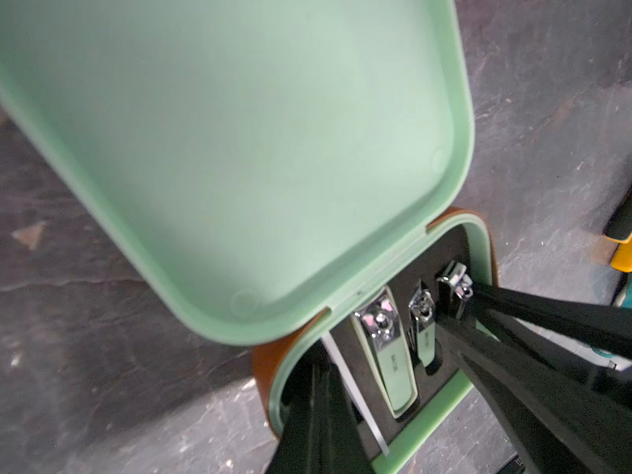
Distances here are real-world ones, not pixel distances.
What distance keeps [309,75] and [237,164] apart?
31 mm

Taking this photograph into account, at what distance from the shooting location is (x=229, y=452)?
4.12 inches

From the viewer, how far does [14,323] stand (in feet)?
0.204

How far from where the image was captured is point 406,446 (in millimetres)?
133

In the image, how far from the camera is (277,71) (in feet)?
0.231

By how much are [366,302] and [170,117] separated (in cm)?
8.2

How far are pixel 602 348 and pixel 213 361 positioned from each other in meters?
0.142

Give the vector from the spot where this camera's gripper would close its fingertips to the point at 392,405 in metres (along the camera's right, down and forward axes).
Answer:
(0.035, 0.025, 0.028)

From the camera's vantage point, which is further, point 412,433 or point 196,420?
point 412,433

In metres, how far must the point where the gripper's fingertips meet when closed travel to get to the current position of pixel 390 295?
0.040

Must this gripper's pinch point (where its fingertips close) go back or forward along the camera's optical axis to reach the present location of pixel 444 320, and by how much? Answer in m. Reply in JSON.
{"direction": "forward", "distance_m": 0.028}

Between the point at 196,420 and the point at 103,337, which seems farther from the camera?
the point at 196,420

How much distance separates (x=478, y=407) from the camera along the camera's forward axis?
0.705 feet

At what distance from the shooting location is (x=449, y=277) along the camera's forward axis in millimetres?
120

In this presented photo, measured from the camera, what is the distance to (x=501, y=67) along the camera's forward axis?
0.113 metres

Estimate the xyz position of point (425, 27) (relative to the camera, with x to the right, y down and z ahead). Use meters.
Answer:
(0.037, -0.066, 0.087)

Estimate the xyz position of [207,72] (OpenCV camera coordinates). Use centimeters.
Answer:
(-2.6, -3.8, 6.4)

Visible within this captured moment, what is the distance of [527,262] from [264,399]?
0.623 feet

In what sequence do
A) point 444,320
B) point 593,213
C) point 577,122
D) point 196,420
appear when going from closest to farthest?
point 196,420 → point 444,320 → point 577,122 → point 593,213

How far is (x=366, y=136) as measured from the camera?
87 mm

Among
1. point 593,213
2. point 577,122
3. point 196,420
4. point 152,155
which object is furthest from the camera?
point 593,213

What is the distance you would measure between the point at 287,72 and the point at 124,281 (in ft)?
0.223

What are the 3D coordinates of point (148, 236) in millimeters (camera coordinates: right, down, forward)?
(-44, 0, 69)

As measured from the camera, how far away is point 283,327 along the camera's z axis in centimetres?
8.6

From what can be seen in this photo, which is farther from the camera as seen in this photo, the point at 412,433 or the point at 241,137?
the point at 412,433

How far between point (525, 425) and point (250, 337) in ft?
0.385

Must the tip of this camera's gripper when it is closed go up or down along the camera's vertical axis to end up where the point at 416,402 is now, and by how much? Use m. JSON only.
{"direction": "down", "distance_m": 0.031}
